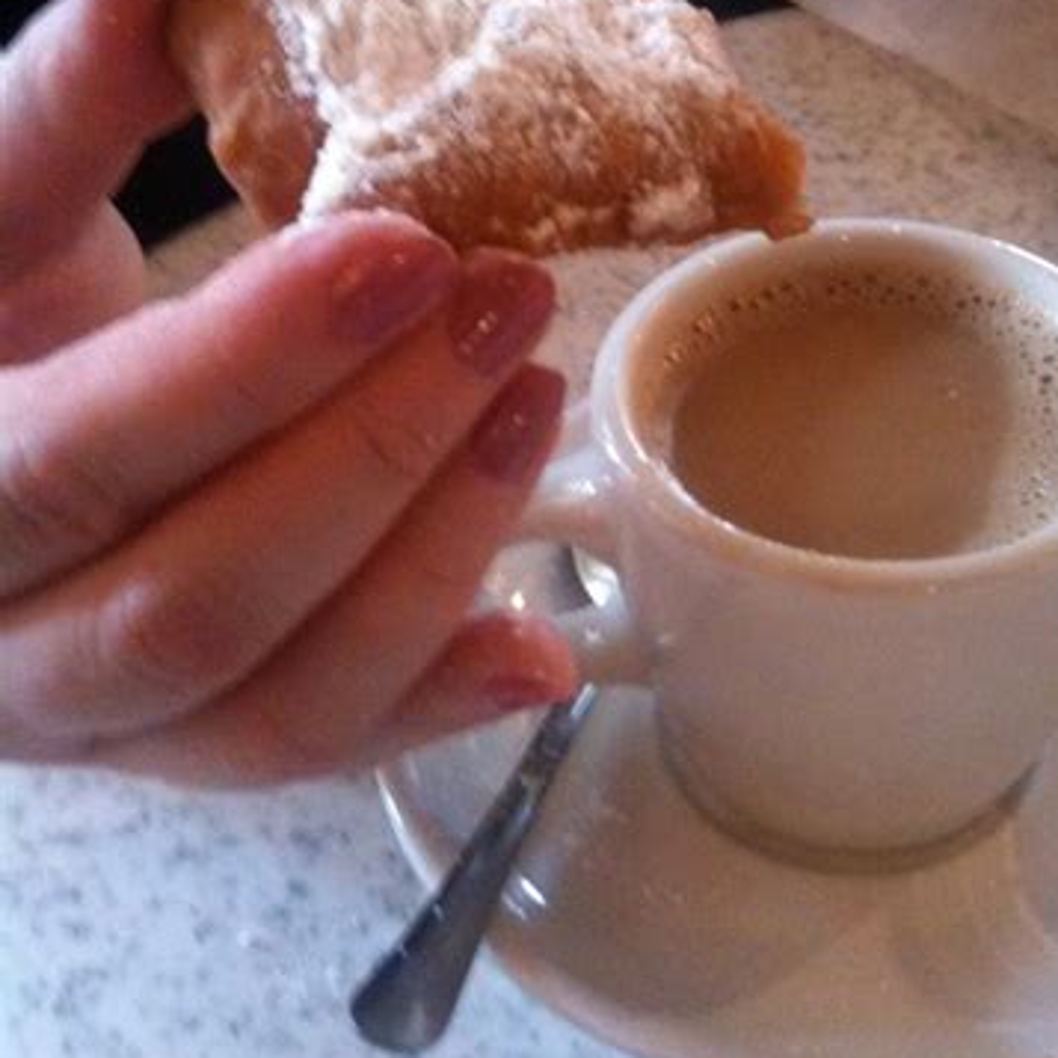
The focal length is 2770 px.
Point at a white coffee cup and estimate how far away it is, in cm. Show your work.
Location: (843, 629)
Opposite edges: (819, 226), (860, 854)
Size in pixels = √((860 − 819)² + (854 − 226)²) = 629 px
True size ≈ 9.9 cm
Depth = focal length × true size / size in pixels = 2770 × 9.9 / 629 = 43.6 cm
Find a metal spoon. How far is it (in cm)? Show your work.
Location: (463, 902)
Opposite edges: (380, 1044), (585, 689)
Size in pixels = √((585 − 380)² + (1044 − 689)²) = 410 px
True size ≈ 6.3 cm
Depth = focal length × true size / size in pixels = 2770 × 6.3 / 410 = 42.6 cm
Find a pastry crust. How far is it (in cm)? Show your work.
Location: (478, 96)
Opposite edges: (170, 31), (798, 155)
Size in pixels = √((798 − 170)² + (155 − 31)²) = 640 px
True size ≈ 9.1 cm
Depth = focal length × true size / size in pixels = 2770 × 9.1 / 640 = 39.4 cm
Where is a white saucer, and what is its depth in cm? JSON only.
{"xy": [970, 923], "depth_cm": 43.7}
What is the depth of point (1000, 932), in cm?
43.5
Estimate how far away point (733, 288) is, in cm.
48.7
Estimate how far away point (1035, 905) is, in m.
0.44
